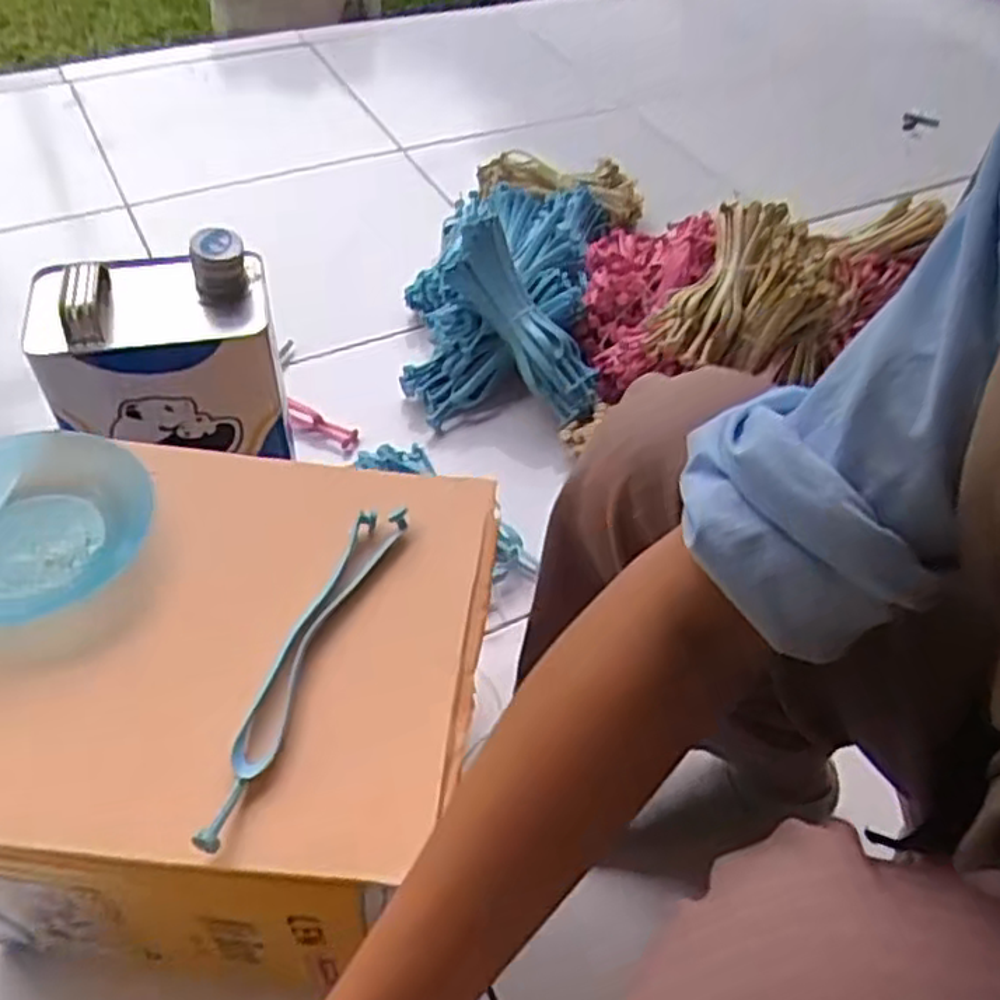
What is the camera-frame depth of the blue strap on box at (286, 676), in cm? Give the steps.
Edges: (394, 511), (199, 851)
Real size across the view ≈ 19.8 cm
Apparent size = √((394 − 199)² + (851 − 511)²) = 392 px
Focal length ≈ 870 px
Depth = focal length × real size ÷ apparent size = 870 × 19.8 ÷ 392 = 43.9 cm
